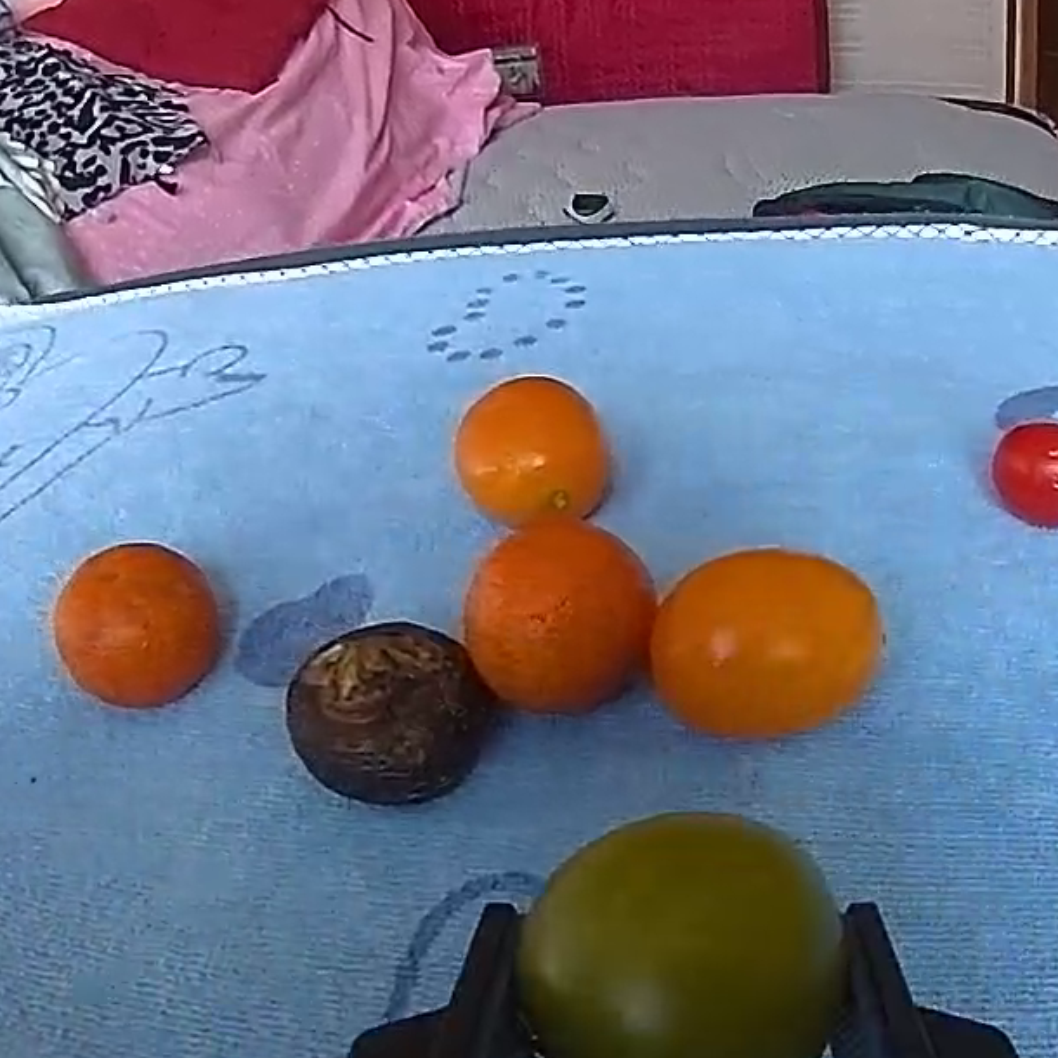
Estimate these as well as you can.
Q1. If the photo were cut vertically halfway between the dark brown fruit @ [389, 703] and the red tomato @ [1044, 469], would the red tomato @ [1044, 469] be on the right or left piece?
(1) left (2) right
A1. 2

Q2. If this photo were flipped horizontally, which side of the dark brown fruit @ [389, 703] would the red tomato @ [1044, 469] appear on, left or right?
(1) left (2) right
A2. 1

